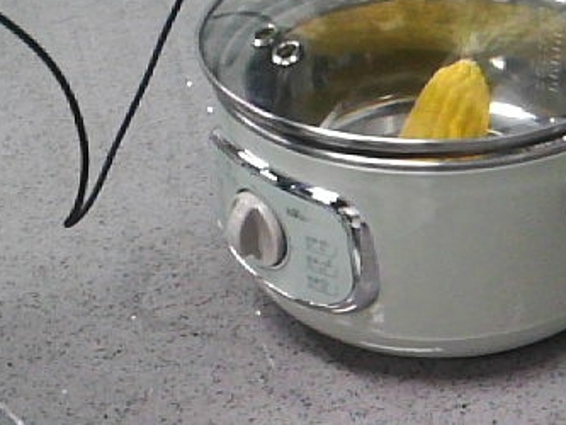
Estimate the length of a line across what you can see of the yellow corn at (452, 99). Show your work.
Physical span ≈ 4.2 cm
Endpoints: (417, 99), (488, 99)
Apparent span = 488 − 417 = 71 px
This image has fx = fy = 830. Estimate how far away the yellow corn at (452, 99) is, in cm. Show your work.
Distance from the camera = focal length × physical span ÷ apparent span = 830 × 4.2 ÷ 71 = 49.1 cm
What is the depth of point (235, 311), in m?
0.489
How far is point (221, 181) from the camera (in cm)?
42.2
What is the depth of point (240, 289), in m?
0.505
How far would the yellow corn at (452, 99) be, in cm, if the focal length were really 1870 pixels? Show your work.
Distance from the camera = focal length × physical span ÷ apparent span = 1870 × 4.2 ÷ 71 = 110.6 cm
